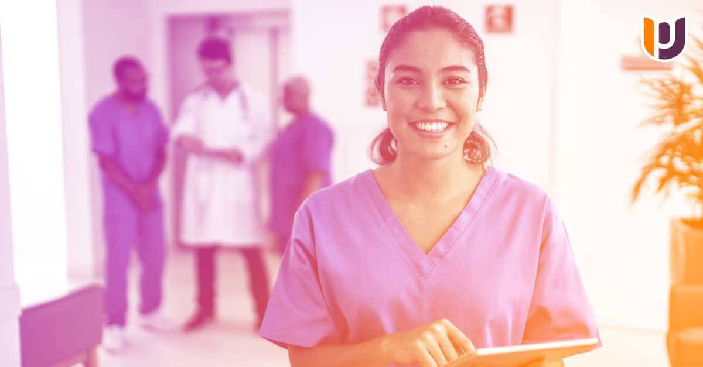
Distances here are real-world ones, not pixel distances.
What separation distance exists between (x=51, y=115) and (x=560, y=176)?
2.28 m

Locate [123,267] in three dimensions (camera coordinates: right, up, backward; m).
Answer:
(-1.07, -0.39, -2.89)

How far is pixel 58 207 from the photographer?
2.59m

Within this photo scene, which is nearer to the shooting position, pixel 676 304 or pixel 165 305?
pixel 676 304

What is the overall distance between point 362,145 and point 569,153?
113cm

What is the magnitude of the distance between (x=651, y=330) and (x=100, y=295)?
249cm

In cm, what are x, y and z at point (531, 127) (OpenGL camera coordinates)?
(89, 28, -305)

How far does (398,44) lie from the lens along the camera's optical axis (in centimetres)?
95

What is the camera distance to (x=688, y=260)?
2.09 meters

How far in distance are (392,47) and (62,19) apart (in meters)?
3.59

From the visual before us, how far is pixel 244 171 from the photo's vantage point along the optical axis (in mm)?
3021

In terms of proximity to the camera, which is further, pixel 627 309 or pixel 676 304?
pixel 627 309

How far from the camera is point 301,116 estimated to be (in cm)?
282

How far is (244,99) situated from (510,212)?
2.19 meters

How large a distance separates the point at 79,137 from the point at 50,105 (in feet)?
6.20

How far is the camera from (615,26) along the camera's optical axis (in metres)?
2.86

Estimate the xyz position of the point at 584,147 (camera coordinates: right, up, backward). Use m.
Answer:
(1.13, 0.17, -2.98)

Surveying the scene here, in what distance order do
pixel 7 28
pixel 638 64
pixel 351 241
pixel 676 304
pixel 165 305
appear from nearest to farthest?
1. pixel 351 241
2. pixel 7 28
3. pixel 676 304
4. pixel 638 64
5. pixel 165 305

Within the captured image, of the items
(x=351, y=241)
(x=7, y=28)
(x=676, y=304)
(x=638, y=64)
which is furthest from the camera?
(x=638, y=64)

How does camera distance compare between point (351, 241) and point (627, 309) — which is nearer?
point (351, 241)

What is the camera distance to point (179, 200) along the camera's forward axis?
192 inches

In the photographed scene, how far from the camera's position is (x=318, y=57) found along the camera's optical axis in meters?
3.56

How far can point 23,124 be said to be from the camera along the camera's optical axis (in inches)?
75.0
